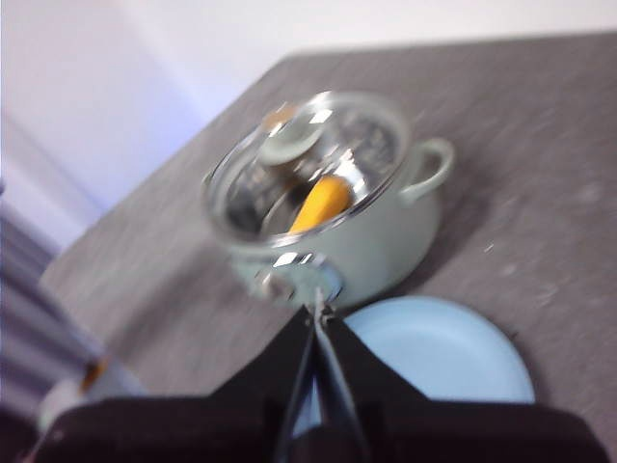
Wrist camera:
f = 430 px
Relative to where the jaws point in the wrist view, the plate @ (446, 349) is 176mm down.
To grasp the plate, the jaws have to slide right.
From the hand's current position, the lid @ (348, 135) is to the right.
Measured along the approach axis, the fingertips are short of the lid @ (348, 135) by 414mm.
